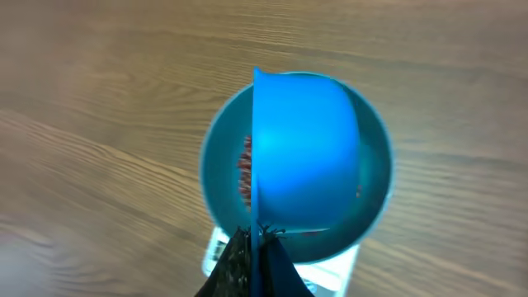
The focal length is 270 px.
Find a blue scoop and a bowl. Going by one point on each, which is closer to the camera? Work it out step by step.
Blue scoop: at (305, 133), depth ≈ 9.8 cm
Bowl: at (308, 248), depth ≈ 23.7 cm
Compare the depths: 9.8 < 23.7
Closer: blue scoop
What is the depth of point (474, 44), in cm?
31.3
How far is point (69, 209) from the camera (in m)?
0.41
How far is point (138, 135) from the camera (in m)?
0.41
